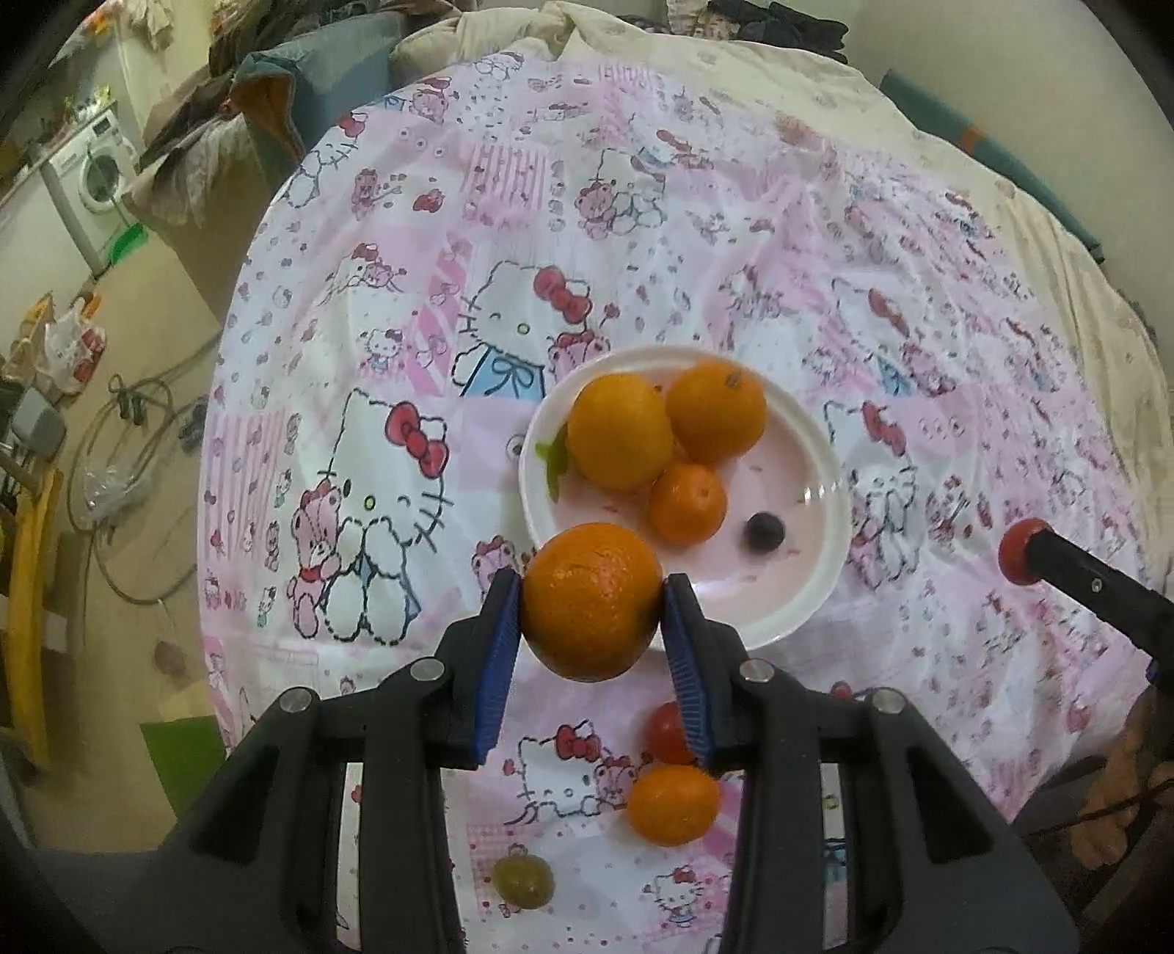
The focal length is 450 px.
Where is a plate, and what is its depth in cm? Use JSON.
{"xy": [789, 475], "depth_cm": 27.7}
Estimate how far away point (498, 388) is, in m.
0.270
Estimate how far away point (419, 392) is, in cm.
25.4
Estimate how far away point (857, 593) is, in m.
0.236
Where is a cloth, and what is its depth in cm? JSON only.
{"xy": [376, 392], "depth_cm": 23.5}
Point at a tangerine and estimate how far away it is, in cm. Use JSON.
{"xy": [593, 584], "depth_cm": 10.4}
